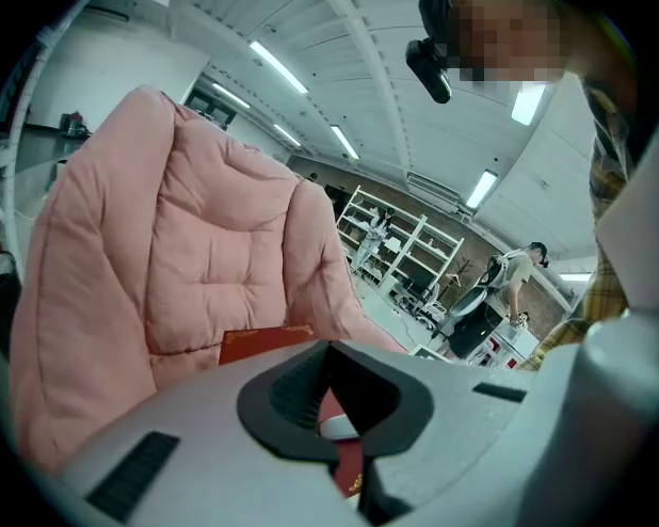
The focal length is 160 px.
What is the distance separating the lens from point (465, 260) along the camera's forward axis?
3174mm

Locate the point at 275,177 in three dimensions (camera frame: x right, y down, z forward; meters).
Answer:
(-0.151, -0.241, 0.408)

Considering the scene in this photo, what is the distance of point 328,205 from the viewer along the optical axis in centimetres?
56.2

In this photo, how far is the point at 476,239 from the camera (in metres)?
3.139

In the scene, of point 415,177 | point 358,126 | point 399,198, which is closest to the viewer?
point 358,126

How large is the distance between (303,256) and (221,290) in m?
0.243

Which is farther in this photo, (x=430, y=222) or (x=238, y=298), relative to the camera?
(x=430, y=222)

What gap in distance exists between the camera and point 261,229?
422 millimetres

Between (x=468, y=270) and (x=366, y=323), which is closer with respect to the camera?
(x=366, y=323)

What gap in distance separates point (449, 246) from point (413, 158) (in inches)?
86.43

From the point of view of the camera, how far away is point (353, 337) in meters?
0.364

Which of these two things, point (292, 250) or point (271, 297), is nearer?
point (271, 297)

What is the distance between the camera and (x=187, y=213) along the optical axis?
260 mm

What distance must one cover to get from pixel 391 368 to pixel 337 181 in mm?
5487

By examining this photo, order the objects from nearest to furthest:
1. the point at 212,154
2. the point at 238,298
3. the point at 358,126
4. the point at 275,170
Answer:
the point at 212,154
the point at 238,298
the point at 275,170
the point at 358,126

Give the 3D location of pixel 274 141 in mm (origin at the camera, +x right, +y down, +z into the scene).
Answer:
(-1930, -4311, 4707)

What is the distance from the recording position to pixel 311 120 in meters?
3.353

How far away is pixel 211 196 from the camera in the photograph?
0.945 ft

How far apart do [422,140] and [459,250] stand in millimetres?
2601

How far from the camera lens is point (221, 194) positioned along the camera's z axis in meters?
0.303

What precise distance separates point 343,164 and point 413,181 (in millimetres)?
2403

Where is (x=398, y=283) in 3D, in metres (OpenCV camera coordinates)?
(1.572, 0.451, 3.496)

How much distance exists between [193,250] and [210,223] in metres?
0.078
